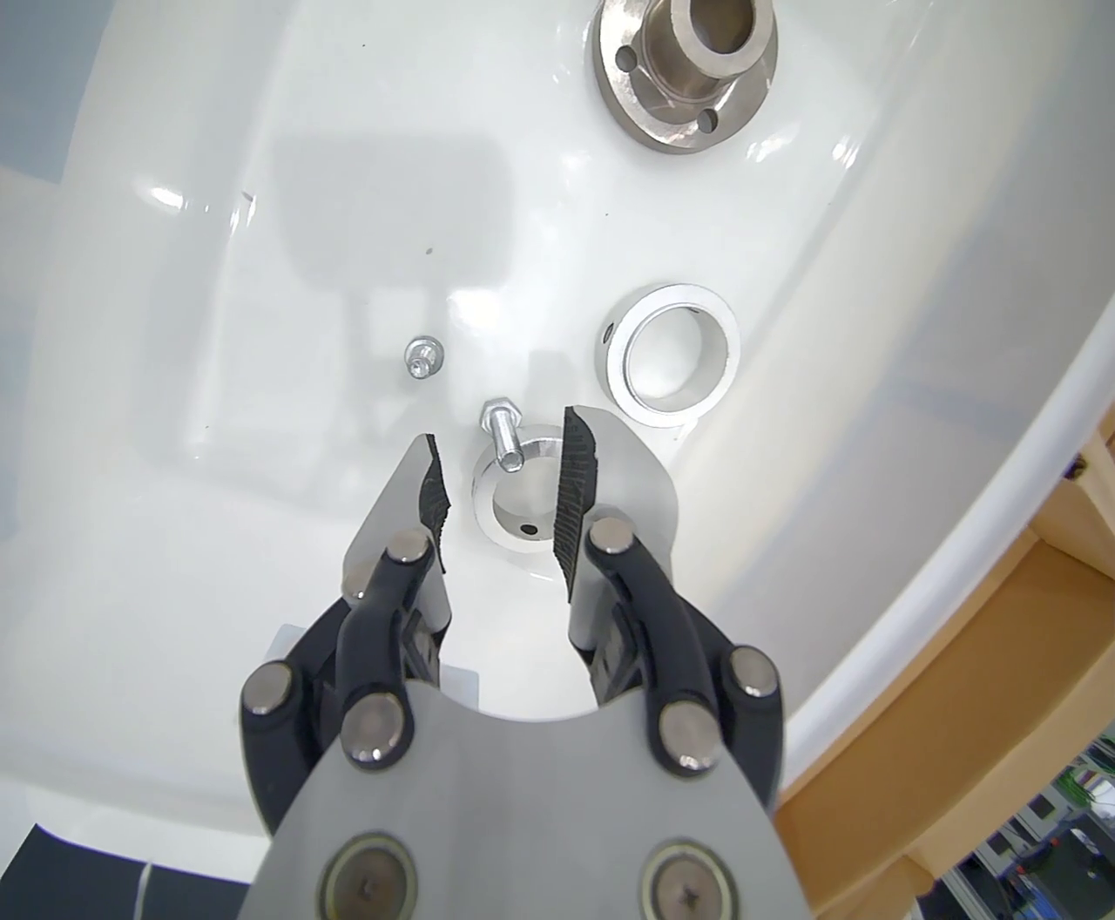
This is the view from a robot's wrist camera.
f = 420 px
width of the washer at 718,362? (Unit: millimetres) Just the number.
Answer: 52
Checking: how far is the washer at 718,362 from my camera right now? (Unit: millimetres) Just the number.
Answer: 149
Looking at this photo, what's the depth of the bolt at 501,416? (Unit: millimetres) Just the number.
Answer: 148
